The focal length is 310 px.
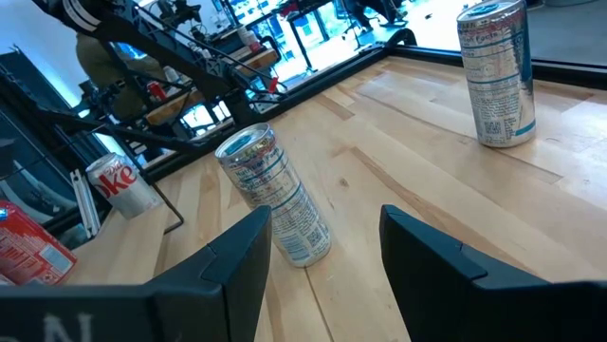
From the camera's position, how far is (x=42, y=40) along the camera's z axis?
264.8 cm

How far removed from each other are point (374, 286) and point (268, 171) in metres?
0.128

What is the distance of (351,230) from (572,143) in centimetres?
22.1

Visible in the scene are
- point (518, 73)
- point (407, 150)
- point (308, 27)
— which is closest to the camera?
point (518, 73)

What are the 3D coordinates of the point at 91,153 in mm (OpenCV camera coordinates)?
(-441, -36, 635)

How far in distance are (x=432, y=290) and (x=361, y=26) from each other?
13.186ft

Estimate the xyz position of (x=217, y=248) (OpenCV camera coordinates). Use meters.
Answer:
(-0.021, 0.018, 0.073)

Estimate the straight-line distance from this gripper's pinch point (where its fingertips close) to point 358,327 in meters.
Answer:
0.161

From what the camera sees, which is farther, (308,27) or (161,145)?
(308,27)

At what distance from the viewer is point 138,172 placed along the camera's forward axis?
0.528 meters

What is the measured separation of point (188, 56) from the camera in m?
0.564

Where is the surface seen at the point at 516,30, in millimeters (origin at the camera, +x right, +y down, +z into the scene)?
(178, -117, 257)

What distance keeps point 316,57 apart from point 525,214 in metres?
3.589

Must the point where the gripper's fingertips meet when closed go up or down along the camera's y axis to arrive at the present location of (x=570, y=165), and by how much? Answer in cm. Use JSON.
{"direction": "up", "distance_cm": 2.3}

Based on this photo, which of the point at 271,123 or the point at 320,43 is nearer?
the point at 271,123

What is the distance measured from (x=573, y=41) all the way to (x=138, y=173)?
8.596ft

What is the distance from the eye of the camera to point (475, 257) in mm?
68

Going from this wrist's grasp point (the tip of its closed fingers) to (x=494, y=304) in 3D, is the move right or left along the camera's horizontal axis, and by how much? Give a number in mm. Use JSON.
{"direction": "right", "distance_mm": 22}

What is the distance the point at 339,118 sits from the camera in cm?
55.6

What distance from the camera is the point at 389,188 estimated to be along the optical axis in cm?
34.5

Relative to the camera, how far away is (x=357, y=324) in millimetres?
235

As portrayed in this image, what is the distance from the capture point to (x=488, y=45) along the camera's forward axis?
0.264 metres

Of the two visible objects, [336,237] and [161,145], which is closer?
[336,237]

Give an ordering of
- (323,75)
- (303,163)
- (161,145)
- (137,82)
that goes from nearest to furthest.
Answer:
(303,163) < (161,145) < (323,75) < (137,82)

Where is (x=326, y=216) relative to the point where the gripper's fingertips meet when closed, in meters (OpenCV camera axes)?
(0.015, 0.033, 0.245)

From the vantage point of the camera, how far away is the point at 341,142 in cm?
48.2

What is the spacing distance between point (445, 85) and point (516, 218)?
301 mm
